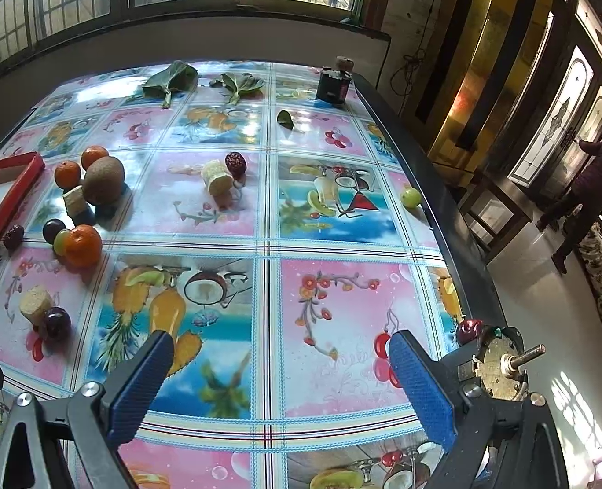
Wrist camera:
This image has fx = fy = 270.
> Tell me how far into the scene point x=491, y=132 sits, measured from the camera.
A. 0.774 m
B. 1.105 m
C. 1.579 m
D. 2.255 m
B
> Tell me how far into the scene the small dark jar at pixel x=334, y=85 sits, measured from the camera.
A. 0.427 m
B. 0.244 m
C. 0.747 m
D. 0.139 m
A
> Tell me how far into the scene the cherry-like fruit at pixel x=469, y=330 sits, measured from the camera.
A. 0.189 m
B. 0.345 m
A
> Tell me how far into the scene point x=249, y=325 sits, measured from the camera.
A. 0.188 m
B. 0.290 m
A
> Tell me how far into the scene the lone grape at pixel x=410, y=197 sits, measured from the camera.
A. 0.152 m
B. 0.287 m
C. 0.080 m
B
